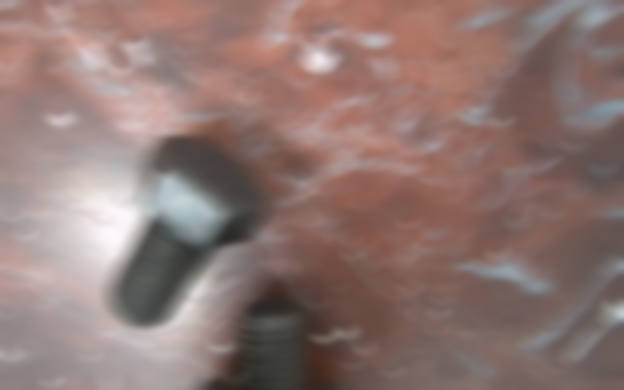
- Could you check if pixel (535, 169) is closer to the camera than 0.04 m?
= nope
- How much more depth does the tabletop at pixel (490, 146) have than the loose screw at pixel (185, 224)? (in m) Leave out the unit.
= 0.022
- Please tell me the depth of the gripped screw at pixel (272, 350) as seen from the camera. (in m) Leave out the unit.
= 0.078
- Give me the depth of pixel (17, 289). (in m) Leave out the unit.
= 0.092
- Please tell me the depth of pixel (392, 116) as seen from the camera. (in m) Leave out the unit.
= 0.086
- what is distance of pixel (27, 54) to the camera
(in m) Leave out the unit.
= 0.080
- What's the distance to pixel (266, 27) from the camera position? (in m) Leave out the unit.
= 0.081
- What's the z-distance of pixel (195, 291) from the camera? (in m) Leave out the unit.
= 0.093
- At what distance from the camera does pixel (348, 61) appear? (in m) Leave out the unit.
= 0.083
